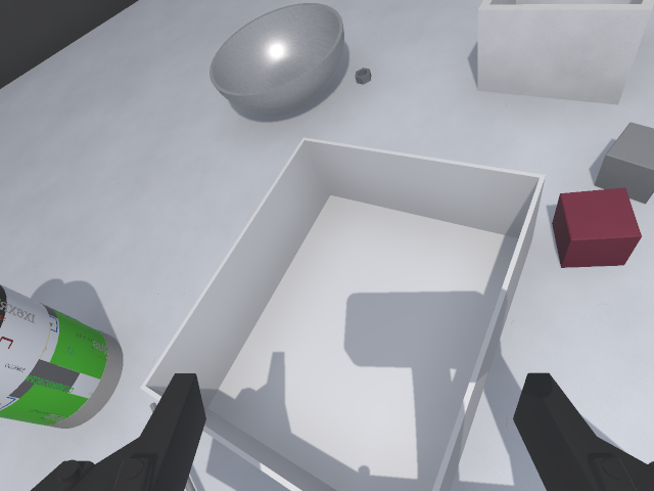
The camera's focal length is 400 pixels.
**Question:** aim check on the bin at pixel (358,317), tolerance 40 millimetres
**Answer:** No

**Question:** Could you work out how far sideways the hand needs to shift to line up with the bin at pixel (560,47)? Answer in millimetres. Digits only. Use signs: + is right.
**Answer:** +137

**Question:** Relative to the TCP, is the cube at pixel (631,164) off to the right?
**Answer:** Yes

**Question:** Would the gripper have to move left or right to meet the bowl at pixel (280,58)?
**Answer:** left

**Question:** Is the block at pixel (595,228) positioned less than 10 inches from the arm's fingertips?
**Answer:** Yes

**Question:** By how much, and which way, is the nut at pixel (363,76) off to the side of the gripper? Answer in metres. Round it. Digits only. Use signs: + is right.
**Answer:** +0.02

